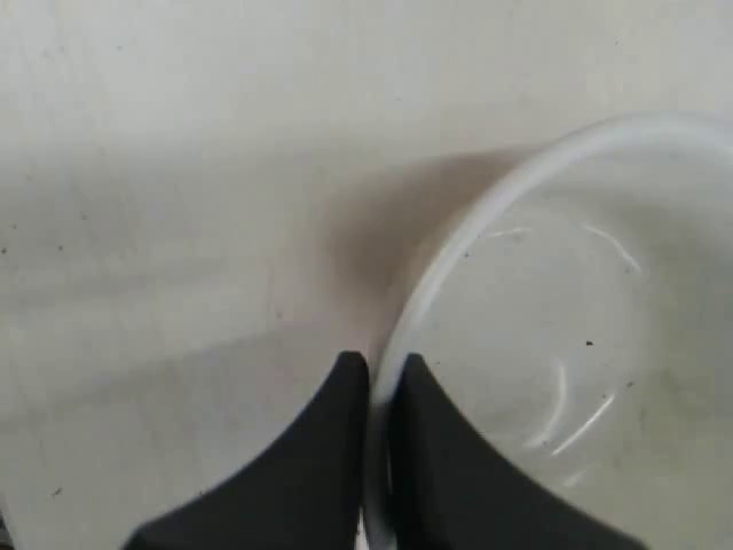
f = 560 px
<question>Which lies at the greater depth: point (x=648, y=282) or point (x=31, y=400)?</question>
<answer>point (x=648, y=282)</answer>
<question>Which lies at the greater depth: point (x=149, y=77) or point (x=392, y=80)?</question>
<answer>point (x=392, y=80)</answer>
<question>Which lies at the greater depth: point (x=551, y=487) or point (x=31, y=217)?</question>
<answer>point (x=551, y=487)</answer>
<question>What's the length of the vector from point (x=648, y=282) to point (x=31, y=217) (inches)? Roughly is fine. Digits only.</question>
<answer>6</answer>
